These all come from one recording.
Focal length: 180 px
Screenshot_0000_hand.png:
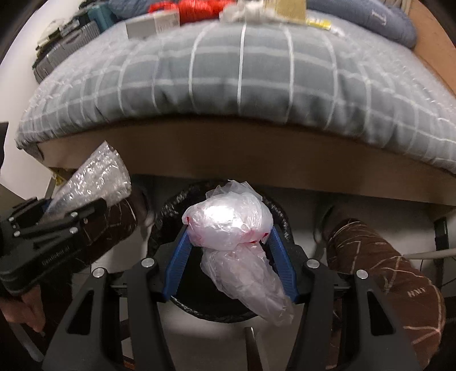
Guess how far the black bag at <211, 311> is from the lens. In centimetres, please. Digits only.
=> 26.8
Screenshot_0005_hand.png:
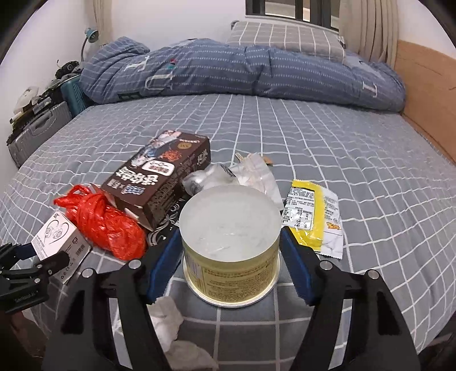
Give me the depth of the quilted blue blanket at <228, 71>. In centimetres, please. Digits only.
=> 56.4
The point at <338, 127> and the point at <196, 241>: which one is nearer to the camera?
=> point at <196, 241>
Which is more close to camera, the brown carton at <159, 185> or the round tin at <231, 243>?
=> round tin
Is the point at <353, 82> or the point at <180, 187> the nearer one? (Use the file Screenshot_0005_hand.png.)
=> point at <180, 187>
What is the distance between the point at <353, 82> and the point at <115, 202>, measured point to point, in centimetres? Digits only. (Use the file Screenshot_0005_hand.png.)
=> 90.2
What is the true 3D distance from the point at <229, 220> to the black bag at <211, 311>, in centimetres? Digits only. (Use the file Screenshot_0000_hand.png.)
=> 28.2
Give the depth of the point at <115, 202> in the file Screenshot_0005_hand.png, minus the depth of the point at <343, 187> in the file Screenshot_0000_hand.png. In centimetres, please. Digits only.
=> -14.4
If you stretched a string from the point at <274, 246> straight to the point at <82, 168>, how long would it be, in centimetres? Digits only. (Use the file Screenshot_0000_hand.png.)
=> 19.9
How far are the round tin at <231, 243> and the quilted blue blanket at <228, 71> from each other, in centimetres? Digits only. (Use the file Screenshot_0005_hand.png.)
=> 66.0
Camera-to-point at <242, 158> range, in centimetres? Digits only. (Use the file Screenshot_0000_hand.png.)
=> 27.6
